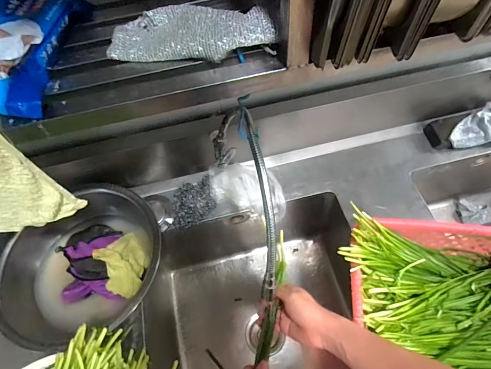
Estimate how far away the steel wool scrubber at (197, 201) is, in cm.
78.4
